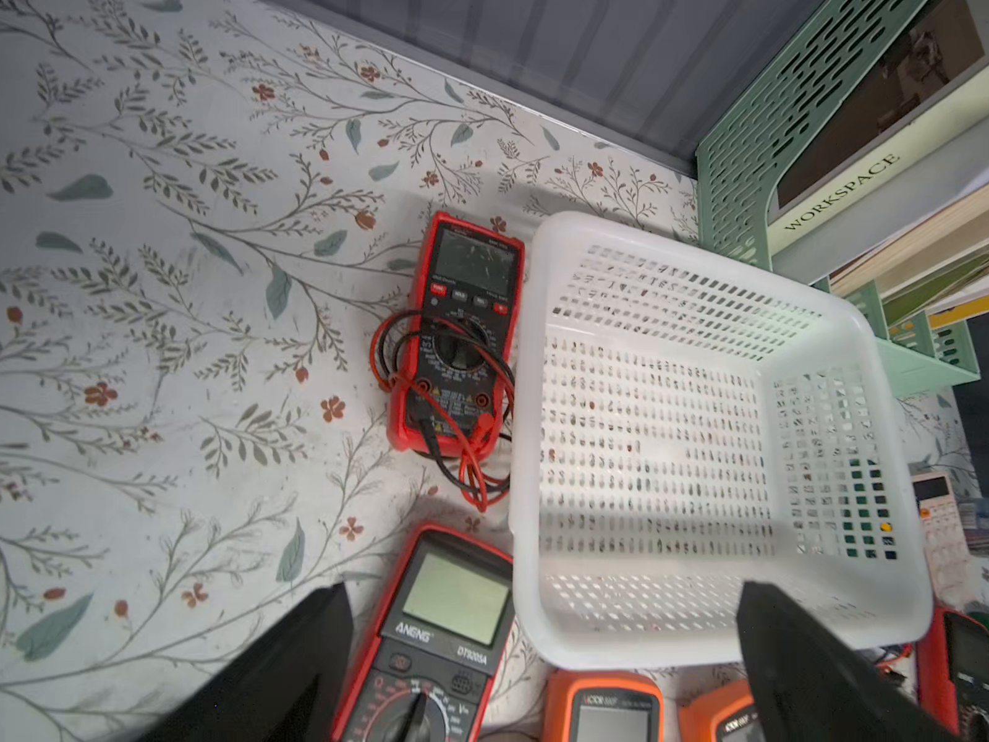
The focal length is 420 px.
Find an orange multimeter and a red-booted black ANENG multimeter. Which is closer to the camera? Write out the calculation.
Orange multimeter: pixel (603, 707), depth ~ 27.7 cm
Red-booted black ANENG multimeter: pixel (418, 697), depth ~ 24.5 cm
Comparison: 24.5 < 27.7
Answer: red-booted black ANENG multimeter
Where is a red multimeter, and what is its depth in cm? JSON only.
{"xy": [954, 653], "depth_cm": 42.3}
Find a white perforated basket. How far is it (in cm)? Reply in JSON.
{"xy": [706, 462], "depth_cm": 40.5}
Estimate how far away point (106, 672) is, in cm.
22.3
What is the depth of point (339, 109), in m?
0.364
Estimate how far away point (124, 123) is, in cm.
29.8
